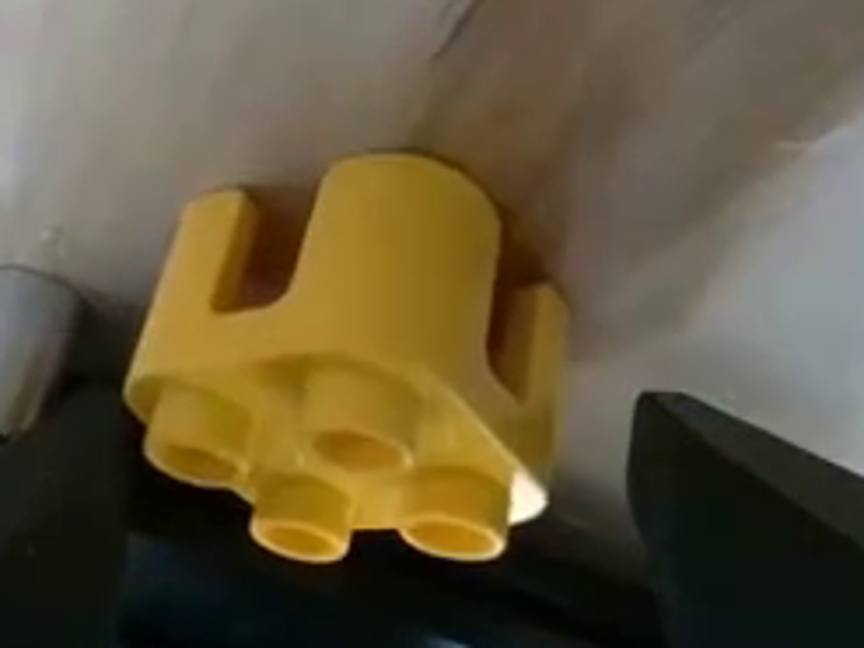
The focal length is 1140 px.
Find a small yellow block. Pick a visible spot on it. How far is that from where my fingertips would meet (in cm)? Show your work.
Where the fingertips would meet: at (399, 443), depth: about 11.0 cm
Small yellow block: at (351, 397), depth: about 8.6 cm
Forward = object depth - fingertip depth = 8.6 - 11.0 = -2.4 cm
Right of the fingertips: about -0.6 cm
Down from the fingertips: about -0.8 cm
Straight-line distance = sqrt(forward^2 + right^2 + down^2) = sqrt((-2.4)^2 + (-0.6)^2 + (-0.8)^2) = 2.6 cm
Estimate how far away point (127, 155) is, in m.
0.103
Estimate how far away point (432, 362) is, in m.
0.084
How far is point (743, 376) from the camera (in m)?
0.110
